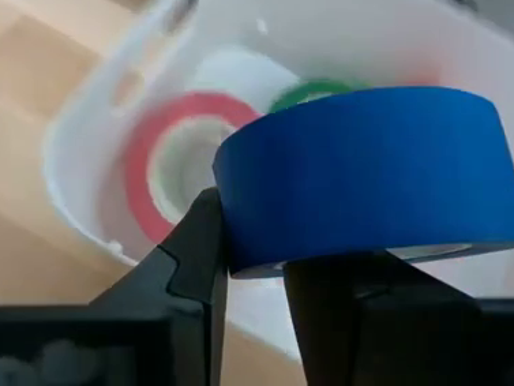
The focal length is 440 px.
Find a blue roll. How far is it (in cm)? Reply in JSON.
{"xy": [371, 169], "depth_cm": 7.0}
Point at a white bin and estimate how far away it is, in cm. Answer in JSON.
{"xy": [310, 11], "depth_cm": 19.5}
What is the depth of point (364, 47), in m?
0.195
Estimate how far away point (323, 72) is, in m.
0.218
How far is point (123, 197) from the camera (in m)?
0.188
